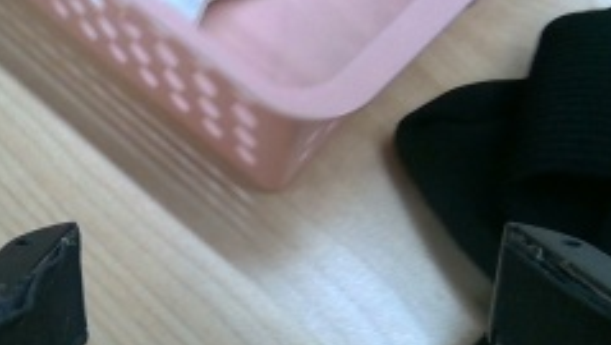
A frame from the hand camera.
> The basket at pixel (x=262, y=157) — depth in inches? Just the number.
7.0
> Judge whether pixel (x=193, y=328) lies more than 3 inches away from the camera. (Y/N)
Y
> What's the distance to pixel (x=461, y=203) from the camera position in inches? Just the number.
7.8
